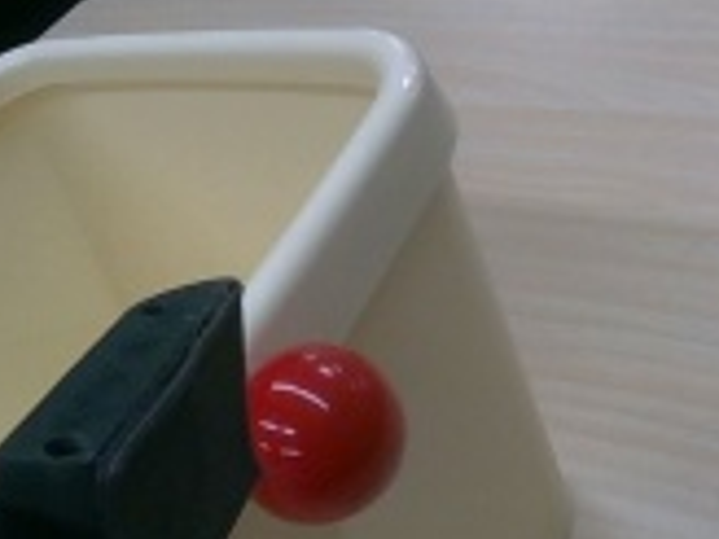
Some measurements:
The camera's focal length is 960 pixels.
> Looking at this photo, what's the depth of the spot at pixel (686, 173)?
Its depth is about 34.4 cm.
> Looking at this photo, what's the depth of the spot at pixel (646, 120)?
Its depth is about 37.4 cm.
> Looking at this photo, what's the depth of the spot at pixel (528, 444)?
Its depth is about 23.5 cm.
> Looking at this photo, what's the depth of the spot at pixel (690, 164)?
Its depth is about 34.7 cm.
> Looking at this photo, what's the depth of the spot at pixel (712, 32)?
Its depth is about 39.7 cm.
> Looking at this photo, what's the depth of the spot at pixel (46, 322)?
Its depth is about 28.4 cm.
